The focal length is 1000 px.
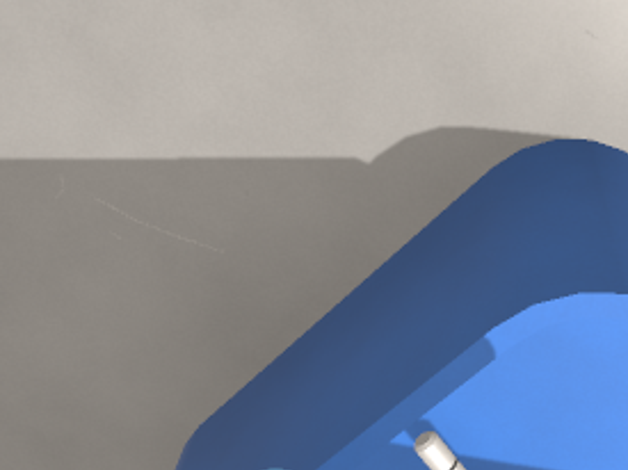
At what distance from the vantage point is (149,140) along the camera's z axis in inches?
8.42

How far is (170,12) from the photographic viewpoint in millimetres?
201

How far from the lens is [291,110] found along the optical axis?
0.676 feet

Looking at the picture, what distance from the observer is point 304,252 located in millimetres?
221
